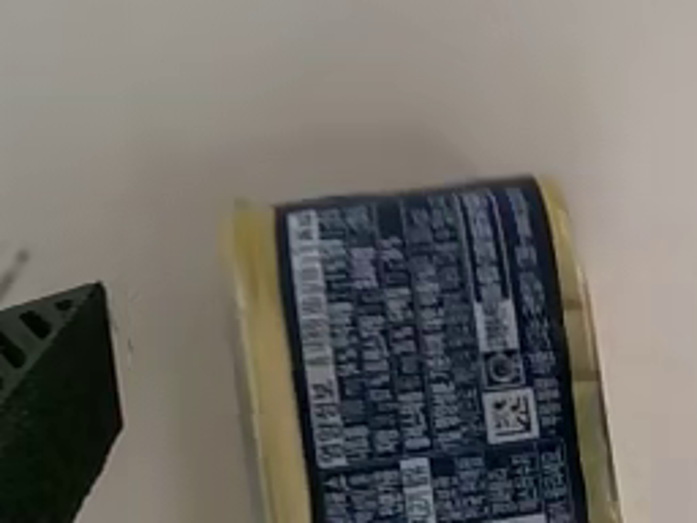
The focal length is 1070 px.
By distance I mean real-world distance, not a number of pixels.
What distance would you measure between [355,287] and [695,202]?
9.4 cm

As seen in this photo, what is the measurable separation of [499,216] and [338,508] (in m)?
0.04

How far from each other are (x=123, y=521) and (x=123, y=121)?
0.08 metres

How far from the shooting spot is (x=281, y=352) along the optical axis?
0.14 meters

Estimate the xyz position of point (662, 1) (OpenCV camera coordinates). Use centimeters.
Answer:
(6.3, -5.2, 21.0)

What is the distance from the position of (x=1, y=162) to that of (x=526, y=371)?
0.401 feet

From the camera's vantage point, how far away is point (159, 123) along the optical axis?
0.21 m

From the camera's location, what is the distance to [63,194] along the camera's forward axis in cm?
21.3

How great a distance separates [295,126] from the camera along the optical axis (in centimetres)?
21.2

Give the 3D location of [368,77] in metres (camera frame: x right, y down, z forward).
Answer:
(0.005, -0.036, 0.213)

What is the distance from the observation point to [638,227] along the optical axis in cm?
20.6

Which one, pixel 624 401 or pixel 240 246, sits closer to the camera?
pixel 240 246

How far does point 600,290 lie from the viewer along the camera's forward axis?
8.12 inches

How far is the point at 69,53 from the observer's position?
0.711ft

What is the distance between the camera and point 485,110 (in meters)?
0.21

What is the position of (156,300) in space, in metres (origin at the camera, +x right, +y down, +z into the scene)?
(-0.036, 0.008, 0.210)

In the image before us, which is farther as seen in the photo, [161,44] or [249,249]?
[161,44]

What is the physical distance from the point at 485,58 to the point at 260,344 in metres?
0.09

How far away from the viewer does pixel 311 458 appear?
13.9 centimetres

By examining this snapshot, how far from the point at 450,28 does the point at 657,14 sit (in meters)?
0.04

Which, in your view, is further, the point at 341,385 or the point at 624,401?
the point at 624,401
